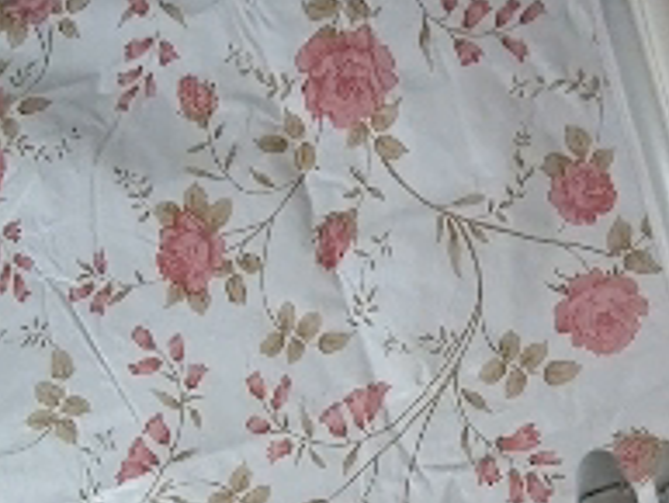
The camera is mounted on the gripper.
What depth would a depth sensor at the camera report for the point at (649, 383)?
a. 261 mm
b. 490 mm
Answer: b
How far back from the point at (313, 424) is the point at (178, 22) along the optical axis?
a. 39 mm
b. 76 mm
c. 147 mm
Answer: c
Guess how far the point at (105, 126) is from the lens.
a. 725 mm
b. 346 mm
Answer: a
